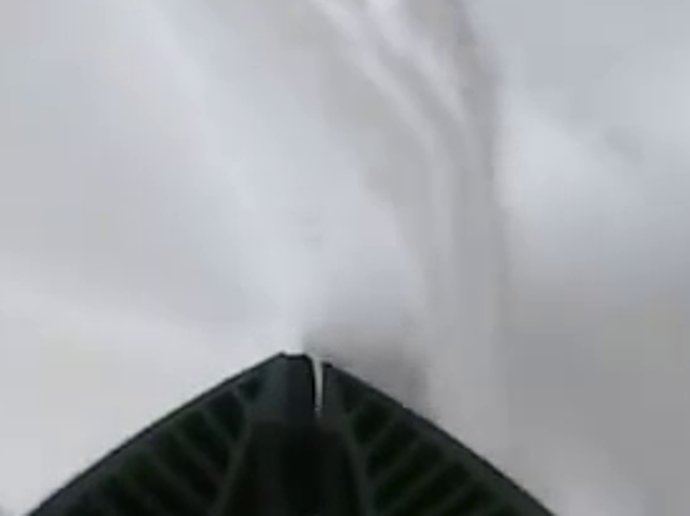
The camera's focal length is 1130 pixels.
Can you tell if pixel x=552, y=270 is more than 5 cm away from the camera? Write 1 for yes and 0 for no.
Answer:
1
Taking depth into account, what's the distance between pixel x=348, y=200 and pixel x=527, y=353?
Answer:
Approximately 2.9 cm
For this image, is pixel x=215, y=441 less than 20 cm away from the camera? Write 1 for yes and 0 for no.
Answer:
1
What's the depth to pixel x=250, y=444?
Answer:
Approximately 11.6 cm
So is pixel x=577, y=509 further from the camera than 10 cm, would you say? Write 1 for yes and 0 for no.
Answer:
1
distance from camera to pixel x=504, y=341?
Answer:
Approximately 13.5 cm
